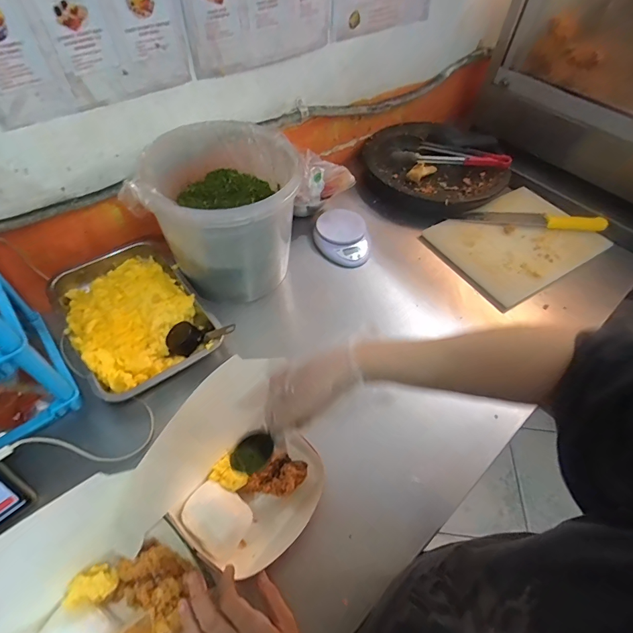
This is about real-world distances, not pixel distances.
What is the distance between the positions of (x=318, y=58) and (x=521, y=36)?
63.7 centimetres

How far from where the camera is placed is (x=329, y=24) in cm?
76.5

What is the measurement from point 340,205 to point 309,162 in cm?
12.4

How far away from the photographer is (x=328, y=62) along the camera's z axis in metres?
0.823

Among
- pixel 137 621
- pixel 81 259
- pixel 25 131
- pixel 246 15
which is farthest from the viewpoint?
pixel 81 259

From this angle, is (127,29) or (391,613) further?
(127,29)

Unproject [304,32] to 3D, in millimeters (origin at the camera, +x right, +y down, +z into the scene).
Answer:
(-24, -549, 736)

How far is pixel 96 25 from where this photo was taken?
53.4 centimetres

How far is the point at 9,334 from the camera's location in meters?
0.432

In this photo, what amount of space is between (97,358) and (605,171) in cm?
110.2

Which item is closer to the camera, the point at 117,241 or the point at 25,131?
the point at 25,131

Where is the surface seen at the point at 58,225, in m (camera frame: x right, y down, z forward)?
(-0.482, -0.170, 0.713)

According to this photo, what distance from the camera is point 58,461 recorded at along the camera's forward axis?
526 mm

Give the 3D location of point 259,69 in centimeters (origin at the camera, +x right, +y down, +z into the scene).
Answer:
(-10.9, -46.9, 72.3)

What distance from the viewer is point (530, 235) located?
2.791 feet

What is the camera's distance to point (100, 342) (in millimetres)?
599

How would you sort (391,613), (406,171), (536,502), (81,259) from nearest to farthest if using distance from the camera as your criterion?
(391,613) < (81,259) < (406,171) < (536,502)

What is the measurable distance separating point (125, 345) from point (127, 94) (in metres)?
0.400

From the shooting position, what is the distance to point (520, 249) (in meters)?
0.820

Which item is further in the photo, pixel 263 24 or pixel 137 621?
pixel 263 24

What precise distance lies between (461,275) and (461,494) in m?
0.428

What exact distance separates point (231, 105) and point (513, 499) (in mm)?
1460

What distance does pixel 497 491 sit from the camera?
133.6 centimetres
